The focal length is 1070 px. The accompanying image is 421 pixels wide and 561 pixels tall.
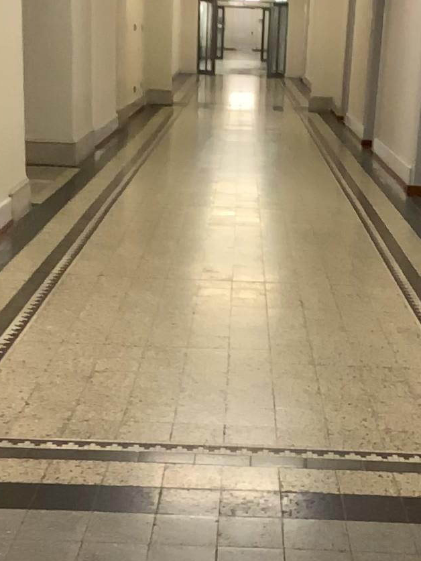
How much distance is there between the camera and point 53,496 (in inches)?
139

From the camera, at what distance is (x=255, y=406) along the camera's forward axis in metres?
4.40

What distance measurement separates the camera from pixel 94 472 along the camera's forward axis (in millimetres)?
3726

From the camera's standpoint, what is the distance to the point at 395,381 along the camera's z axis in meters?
4.71

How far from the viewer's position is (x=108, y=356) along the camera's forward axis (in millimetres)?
4977

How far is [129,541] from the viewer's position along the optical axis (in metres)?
3.23

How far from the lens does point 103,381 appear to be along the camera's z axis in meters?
4.65
